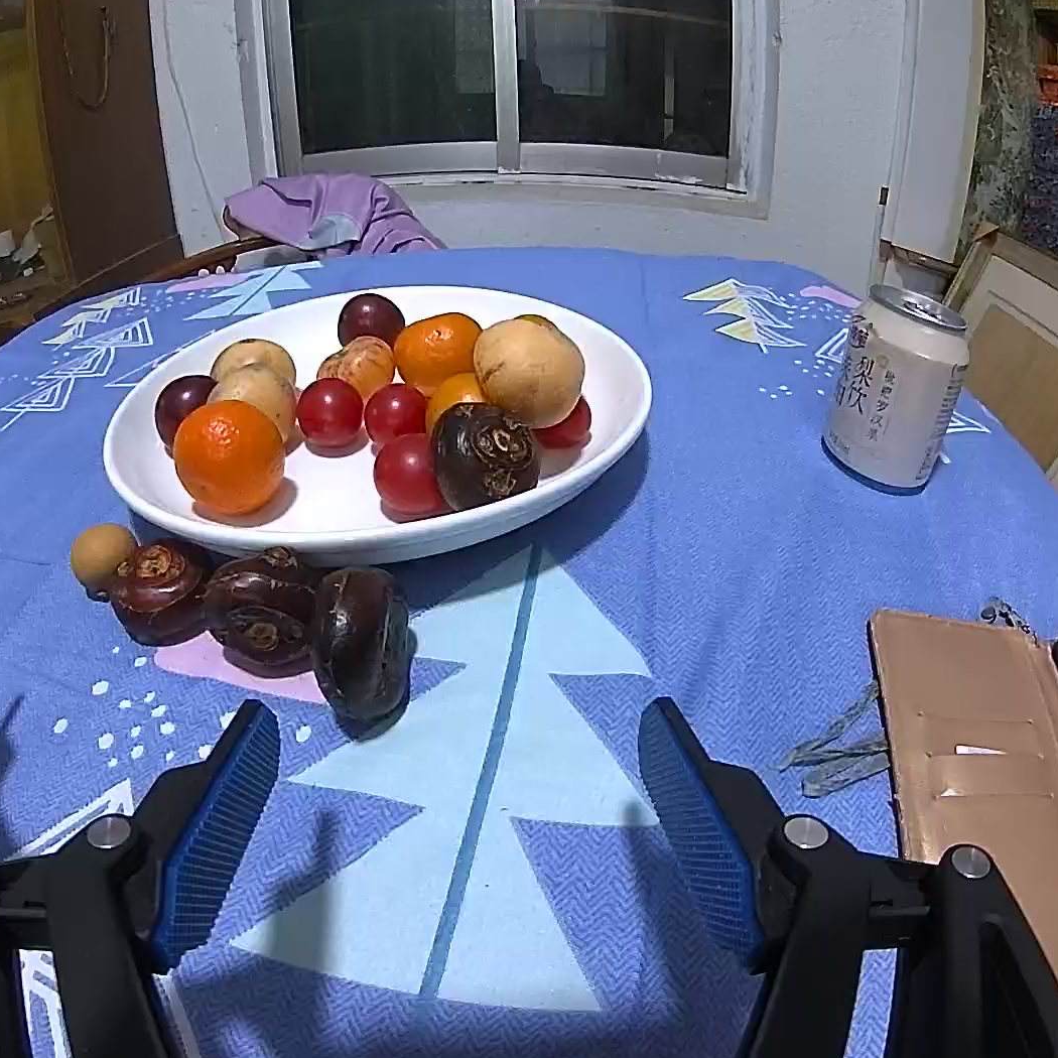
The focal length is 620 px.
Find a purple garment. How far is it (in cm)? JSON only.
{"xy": [314, 213], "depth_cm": 100.4}
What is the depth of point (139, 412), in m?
0.278
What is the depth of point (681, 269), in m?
0.502
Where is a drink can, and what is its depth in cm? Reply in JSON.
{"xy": [897, 390], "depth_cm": 22.4}
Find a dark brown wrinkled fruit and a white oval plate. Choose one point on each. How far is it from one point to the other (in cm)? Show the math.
Dark brown wrinkled fruit: pixel (488, 458), depth ≈ 20.7 cm
White oval plate: pixel (325, 513), depth ≈ 24.3 cm
Offset in the image plane ≈ 6.5 cm
Depth offset = 24.3 - 20.7 = 3.6 cm
Distance = sqrt(offset in the image plane^2 + depth offset^2) = sqrt(6.5^2 + 3.6^2) = 7.4 cm
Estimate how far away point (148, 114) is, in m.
1.034
